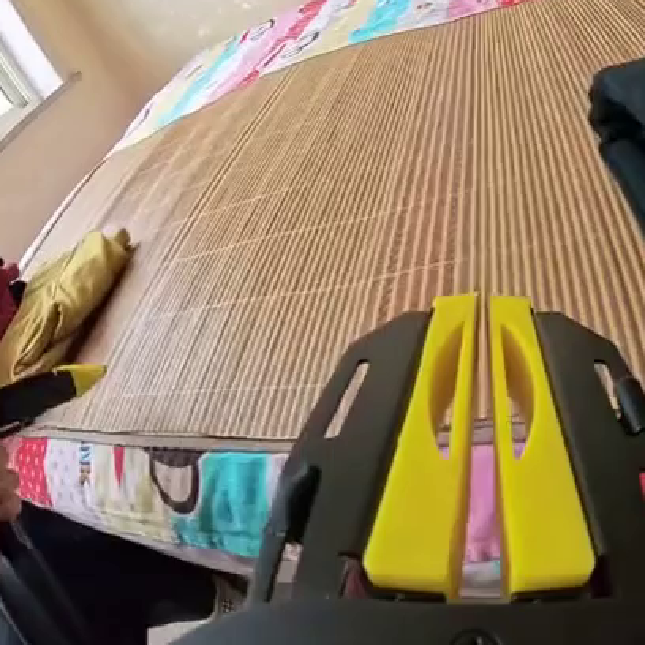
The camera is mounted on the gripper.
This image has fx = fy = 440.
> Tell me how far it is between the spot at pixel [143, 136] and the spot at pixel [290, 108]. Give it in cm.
Around 70.2 centimeters.
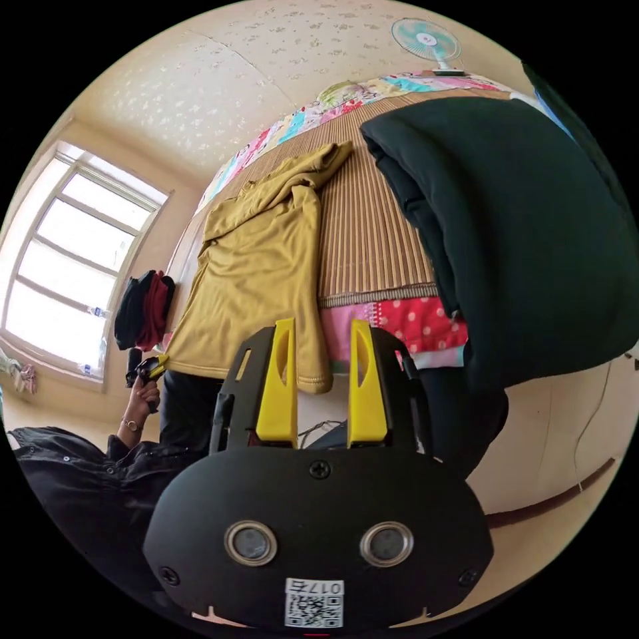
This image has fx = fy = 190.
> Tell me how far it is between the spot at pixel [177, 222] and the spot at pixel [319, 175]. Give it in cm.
Around 188.4 centimeters.
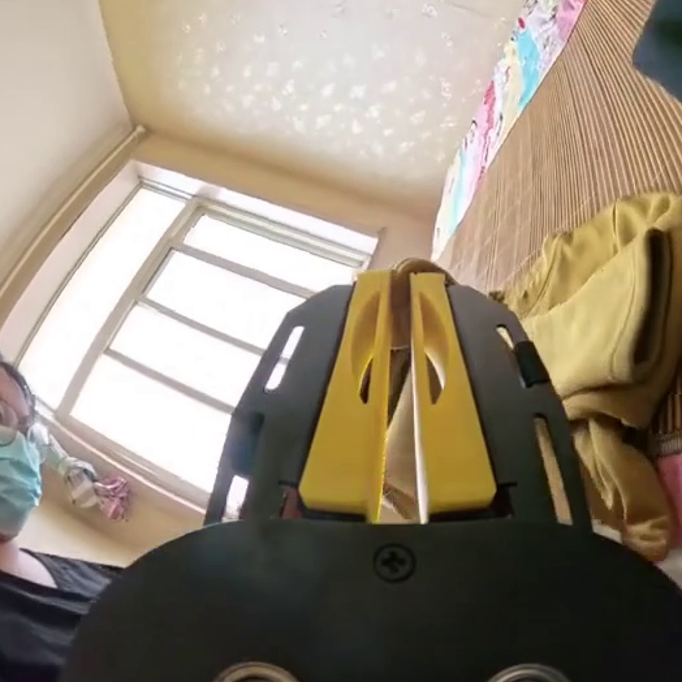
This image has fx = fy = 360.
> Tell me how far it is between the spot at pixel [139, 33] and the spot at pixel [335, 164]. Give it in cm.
Around 159.4 centimeters.
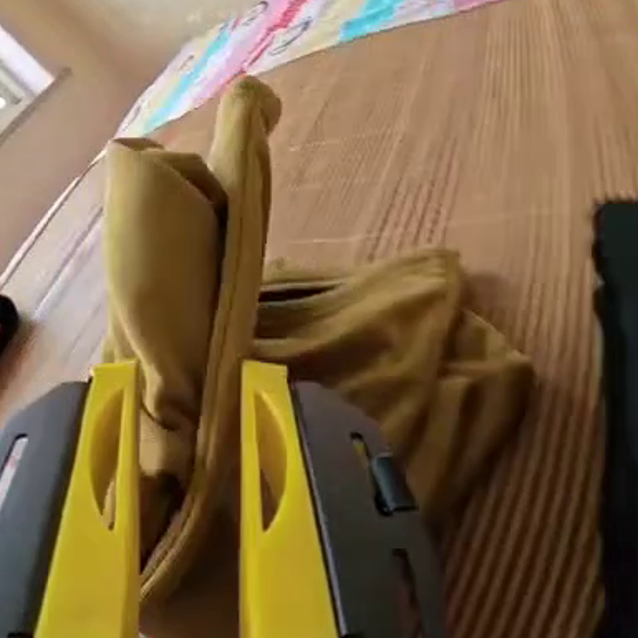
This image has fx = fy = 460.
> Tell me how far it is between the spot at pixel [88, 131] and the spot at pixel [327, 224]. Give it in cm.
Around 175.4 centimeters.
